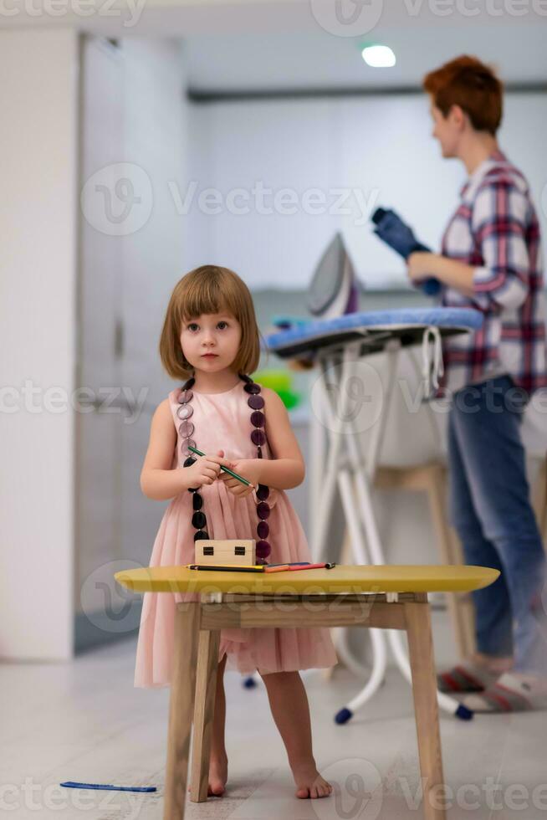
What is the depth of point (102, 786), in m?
4.117
